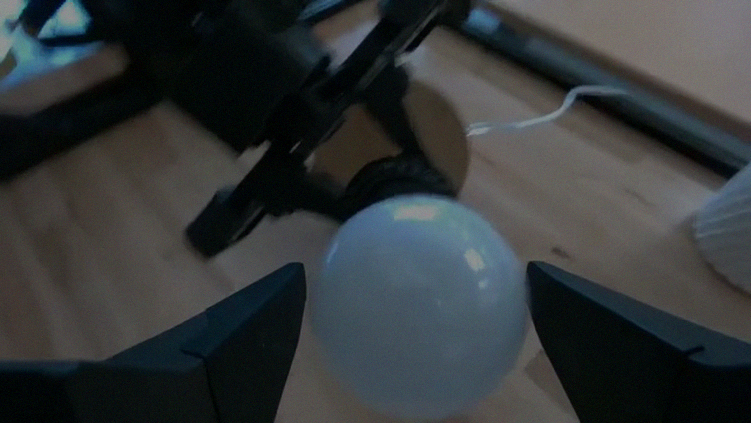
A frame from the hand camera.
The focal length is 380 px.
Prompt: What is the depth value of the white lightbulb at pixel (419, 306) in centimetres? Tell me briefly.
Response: The white lightbulb at pixel (419, 306) sits about 9.1 cm away.

